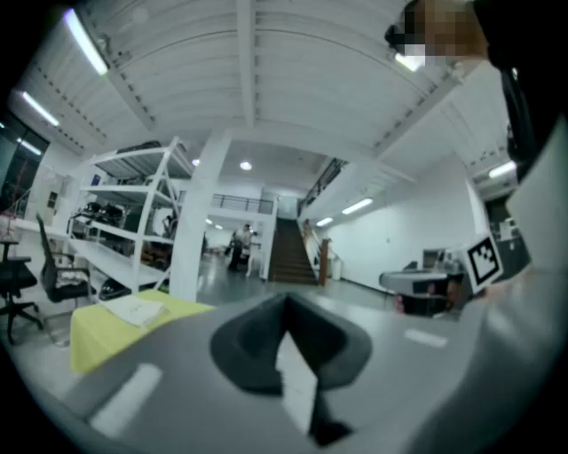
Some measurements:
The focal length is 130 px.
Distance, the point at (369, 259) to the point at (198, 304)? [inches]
The point at (369, 259) and the point at (198, 304) sit about 156.6 inches from each other.
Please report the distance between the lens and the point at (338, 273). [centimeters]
Looking through the camera, the point at (338, 273) is about 444.9 centimeters away.
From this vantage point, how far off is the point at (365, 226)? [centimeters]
Looking through the camera, the point at (365, 226) is about 374.1 centimeters away.
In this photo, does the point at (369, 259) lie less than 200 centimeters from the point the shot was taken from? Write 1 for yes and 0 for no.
0
